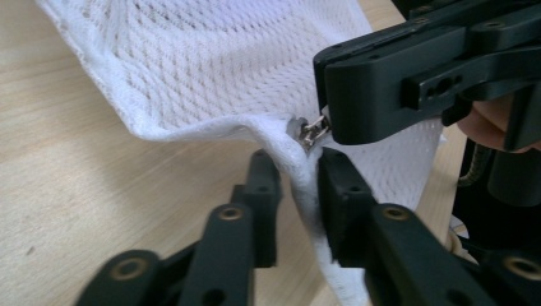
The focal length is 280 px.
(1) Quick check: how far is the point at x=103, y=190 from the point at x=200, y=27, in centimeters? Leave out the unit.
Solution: 9.6
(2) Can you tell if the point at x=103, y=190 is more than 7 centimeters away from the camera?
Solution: Yes.
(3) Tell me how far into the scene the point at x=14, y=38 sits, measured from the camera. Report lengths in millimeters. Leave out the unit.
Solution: 105
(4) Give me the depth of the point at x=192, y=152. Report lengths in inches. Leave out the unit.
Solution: 5.1
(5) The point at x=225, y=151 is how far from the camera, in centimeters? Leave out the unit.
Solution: 14.2
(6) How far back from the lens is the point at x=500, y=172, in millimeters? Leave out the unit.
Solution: 144
